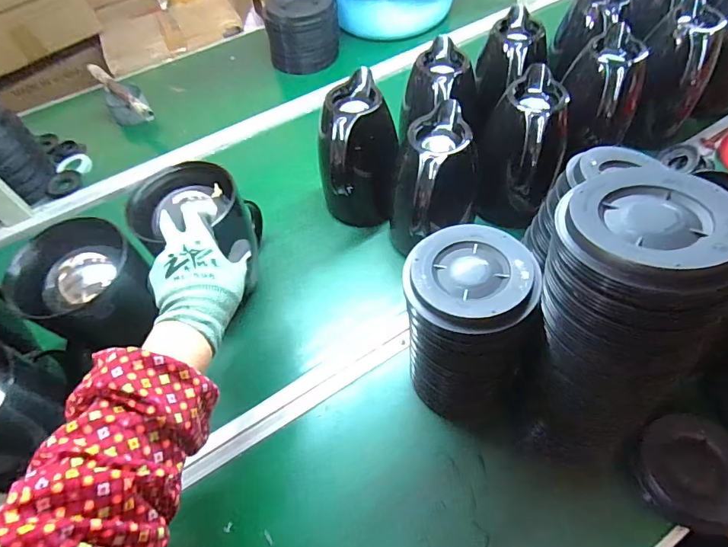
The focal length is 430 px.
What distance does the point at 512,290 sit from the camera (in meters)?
0.371

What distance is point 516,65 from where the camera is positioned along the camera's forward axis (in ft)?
2.071

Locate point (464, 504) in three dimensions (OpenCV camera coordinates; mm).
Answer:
(112, 257, 479)

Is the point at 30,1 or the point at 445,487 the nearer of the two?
the point at 445,487

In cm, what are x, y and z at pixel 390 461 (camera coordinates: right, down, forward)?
(3.2, 22.2, 51.1)

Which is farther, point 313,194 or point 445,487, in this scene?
point 313,194

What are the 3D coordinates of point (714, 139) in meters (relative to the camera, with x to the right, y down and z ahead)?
(0.630, -0.240, 0.761)

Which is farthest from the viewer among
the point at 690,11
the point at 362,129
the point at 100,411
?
the point at 690,11

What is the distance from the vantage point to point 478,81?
0.720 m

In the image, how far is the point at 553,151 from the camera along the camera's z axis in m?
0.572

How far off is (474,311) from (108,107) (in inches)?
34.89

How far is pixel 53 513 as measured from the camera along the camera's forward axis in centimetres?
27.0

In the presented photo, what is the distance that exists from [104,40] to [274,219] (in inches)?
43.60

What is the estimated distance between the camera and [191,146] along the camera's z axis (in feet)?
2.845

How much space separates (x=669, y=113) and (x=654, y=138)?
0.046m

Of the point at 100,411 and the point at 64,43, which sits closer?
the point at 100,411

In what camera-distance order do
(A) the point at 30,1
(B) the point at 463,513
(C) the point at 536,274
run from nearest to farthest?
1. (C) the point at 536,274
2. (B) the point at 463,513
3. (A) the point at 30,1

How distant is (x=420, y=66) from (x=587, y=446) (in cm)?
54.5

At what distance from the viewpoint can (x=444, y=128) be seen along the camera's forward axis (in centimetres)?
56.3

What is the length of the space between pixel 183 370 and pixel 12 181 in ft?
2.169

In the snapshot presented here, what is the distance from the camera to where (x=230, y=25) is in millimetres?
1383

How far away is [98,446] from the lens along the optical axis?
30.8cm

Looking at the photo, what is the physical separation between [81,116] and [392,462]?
3.025ft
